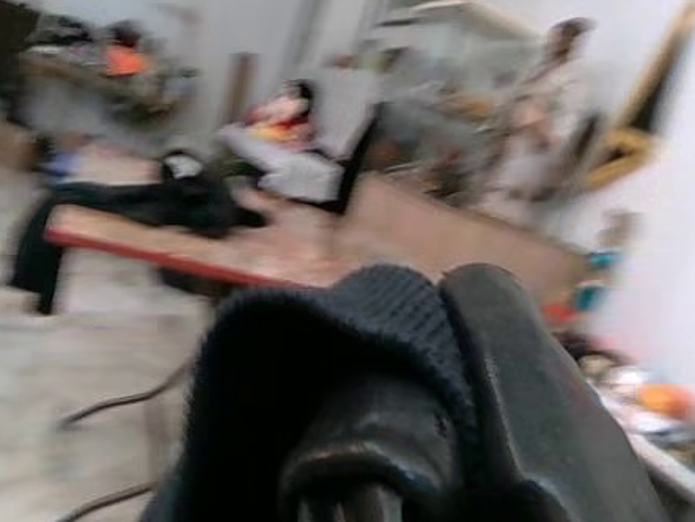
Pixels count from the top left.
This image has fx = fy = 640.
If I'm looking through this camera, how far away is the spot at pixel x=283, y=302 in cm? Round it.
7 cm.
Which object has the greater depth, the spot at pixel x=128, y=224 or the spot at pixel x=398, y=488?
The spot at pixel x=128, y=224.
Distance of the spot at pixel x=313, y=301 from camera < 4 cm?
No.
how about the spot at pixel x=82, y=214, is it farther than 50 cm from the camera
Yes.
Estimate depth: the spot at pixel x=208, y=274. (Unit: cm) Round it.
96 cm.
is the spot at pixel x=110, y=214 closer than 60 cm to the camera
No.
